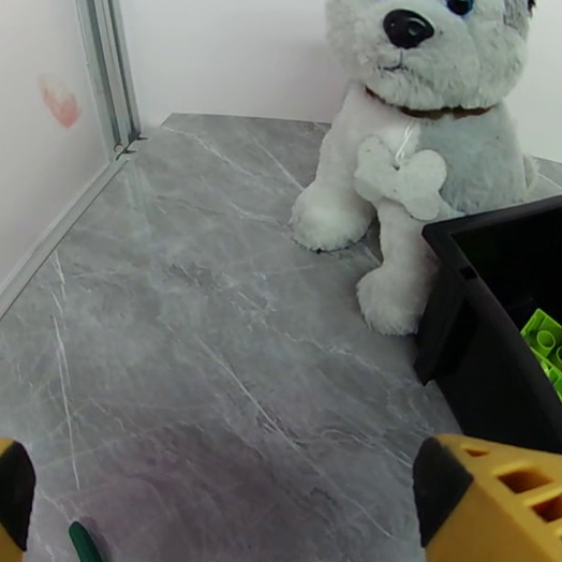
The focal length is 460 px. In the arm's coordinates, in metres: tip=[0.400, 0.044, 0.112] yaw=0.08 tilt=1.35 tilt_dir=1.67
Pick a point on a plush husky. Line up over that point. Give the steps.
Plush husky: pixel (415, 71)
Going straight down, the gripper lands at: (247, 552)
Offset right in the picture ~ 0.079 m
Offset up in the picture ~ 0.134 m
Picture right, in the arm's axes = (cos(yaw), sin(yaw)) = (cos(0.08), sin(0.08)) = (0.997, 0.080)
Picture up, in the arm's axes = (-sin(yaw), cos(yaw)) = (-0.080, 0.997)
Move = offset right * picture right + offset up * picture up = 0.079 * (0.997, 0.080) + 0.134 * (-0.080, 0.997) = (0.068, 0.140) m
New position = tip + move = (0.400, 0.044) + (0.068, 0.140) = (0.468, 0.184) m
Distance to move = sqrt(0.068**2 + 0.140**2) = 0.156 m
Already lined up (within 0.02 m)? 0.156 >= 0.02, so no
